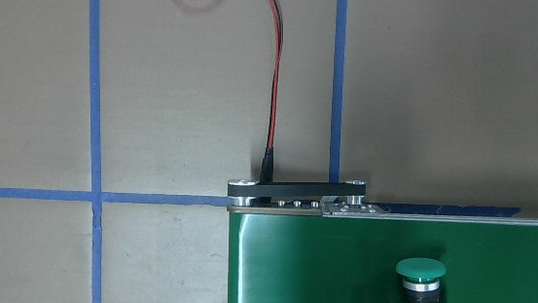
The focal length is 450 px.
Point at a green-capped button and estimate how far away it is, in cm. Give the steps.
Location: (417, 269)
Opposite edges: (396, 269), (446, 269)
Size in the image = 446 - 396 = 50 px
Real size ≈ 4.0 cm
Distance = focal length · real size / size in the image = 450 · 4.0 / 50 = 36.0 cm
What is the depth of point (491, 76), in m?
0.439
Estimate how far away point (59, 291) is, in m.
0.465
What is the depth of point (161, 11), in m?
0.439
